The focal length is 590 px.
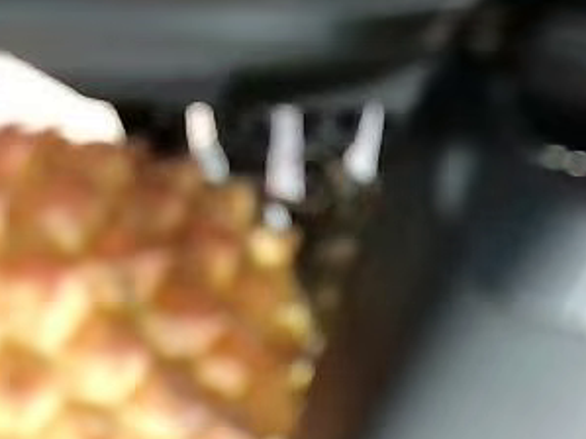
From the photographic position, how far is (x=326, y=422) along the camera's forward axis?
76 millimetres

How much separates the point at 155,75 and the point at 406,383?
49mm

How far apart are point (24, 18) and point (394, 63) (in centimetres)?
4.1

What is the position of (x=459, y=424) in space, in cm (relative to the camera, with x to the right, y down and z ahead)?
(1.8, 2.2, 6.3)

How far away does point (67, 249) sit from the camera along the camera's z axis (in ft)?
0.41

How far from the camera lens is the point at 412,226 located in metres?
0.06

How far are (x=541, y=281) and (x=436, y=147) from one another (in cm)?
1.7

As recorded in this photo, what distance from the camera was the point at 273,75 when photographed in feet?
0.25

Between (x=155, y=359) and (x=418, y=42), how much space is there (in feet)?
0.28

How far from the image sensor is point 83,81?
0.259ft

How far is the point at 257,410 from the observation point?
126mm

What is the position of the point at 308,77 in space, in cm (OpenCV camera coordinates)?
(0.2, -1.7, 7.7)

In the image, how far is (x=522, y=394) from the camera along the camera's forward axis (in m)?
0.06

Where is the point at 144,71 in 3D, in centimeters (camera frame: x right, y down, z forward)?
(-1.8, -1.8, 7.7)

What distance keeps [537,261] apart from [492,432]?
0.070 ft

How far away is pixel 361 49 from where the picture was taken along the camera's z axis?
7.0cm

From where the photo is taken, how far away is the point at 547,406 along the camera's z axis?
59 mm
